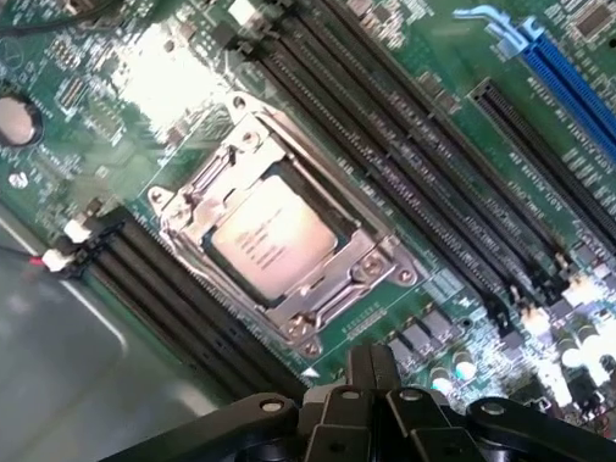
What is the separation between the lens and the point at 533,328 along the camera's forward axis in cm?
16.9

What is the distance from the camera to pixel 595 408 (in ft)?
0.576

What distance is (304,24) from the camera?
0.170 m

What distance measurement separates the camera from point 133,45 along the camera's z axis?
0.631 ft

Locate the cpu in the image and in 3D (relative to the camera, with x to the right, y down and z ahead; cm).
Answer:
(272, 243), at (-1.4, 0.5, 19.7)

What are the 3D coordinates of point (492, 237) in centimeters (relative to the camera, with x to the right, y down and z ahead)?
(6.9, 0.2, 17.7)

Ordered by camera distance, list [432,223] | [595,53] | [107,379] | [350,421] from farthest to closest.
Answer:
[107,379] > [432,223] > [595,53] > [350,421]

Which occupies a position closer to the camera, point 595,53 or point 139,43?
point 595,53

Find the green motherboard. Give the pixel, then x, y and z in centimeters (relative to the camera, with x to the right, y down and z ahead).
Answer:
(479, 39), at (5.9, -6.6, 16.1)

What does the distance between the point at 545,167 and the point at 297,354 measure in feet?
0.431

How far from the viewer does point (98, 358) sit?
8.60 inches

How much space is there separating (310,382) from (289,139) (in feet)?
0.371

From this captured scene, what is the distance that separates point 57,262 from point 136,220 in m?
0.037

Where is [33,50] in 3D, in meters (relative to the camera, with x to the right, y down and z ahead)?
(-0.114, -0.075, 0.204)

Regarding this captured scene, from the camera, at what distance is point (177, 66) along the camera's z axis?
191 millimetres

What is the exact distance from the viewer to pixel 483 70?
0.537 ft

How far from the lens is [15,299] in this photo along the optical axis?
0.209 metres

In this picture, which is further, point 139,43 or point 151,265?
point 151,265

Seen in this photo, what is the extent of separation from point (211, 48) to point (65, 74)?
67 mm
